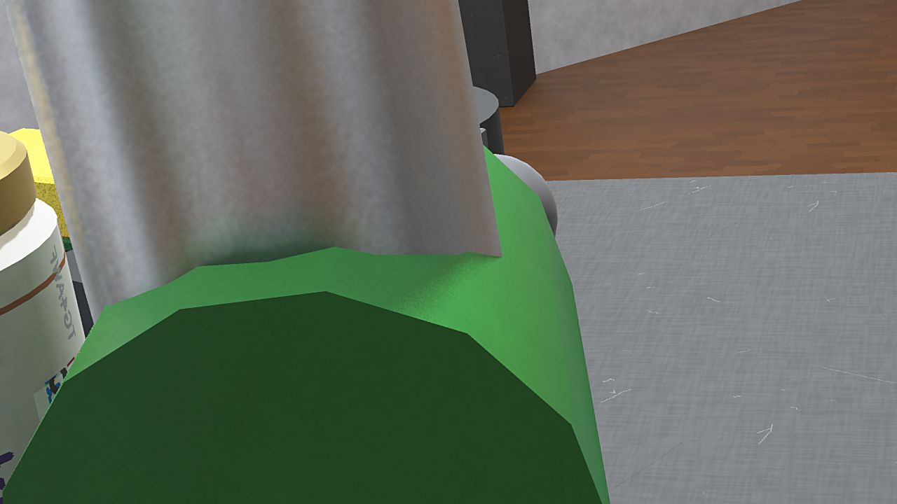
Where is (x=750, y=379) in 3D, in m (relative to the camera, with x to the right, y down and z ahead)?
(0.097, 0.041, 0.496)

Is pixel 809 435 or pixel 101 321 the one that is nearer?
pixel 101 321

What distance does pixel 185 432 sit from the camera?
24.1 centimetres

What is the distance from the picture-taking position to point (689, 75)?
3563 mm

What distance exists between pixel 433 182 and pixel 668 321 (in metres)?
0.300

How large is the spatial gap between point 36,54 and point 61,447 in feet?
0.208

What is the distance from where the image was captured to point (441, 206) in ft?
0.853

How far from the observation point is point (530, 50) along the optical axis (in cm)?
363.4

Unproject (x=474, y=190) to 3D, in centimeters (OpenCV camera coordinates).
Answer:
(0.5, -1.1, 27.0)

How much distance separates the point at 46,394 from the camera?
1.196 ft

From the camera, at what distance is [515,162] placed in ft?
1.909

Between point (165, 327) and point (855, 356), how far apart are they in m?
0.319

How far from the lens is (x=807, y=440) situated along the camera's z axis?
455 millimetres

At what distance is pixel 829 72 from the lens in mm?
3440

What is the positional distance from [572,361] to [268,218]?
67 mm

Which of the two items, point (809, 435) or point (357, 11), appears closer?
point (357, 11)

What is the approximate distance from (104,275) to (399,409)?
5.9 centimetres

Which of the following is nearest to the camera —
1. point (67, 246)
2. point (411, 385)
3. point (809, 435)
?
point (411, 385)

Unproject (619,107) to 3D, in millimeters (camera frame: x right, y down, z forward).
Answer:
(374, -316, 3393)

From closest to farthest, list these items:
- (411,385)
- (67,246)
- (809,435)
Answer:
(411,385)
(809,435)
(67,246)

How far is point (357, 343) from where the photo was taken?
0.773 feet

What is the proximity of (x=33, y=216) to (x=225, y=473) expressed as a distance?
0.148 metres

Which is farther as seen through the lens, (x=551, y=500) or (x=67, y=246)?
(x=67, y=246)
